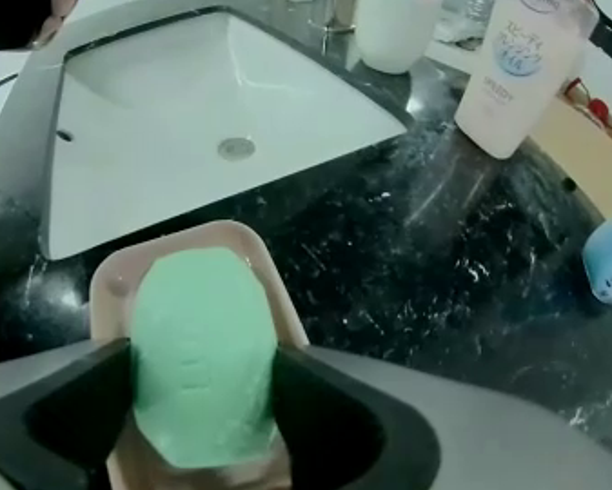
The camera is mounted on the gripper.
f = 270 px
1. How far does the point at [409, 2] lie from the point of view of this shot?
~19.2 cm
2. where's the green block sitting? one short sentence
the green block is in the pinkish dish next to the sink.
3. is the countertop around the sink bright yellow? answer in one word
no
4. Guess how far the pink soap dish at [106, 296] is from the lens.
~10.5 cm
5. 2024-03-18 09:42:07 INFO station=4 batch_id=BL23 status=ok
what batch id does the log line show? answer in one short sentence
the batch id is BL23.
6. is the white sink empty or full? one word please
empty
7. Is the point at [8, 222] less than 6 cm from the camera? Reply YES or NO.
NO
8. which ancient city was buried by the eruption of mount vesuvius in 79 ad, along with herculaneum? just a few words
the roman city of pompeii
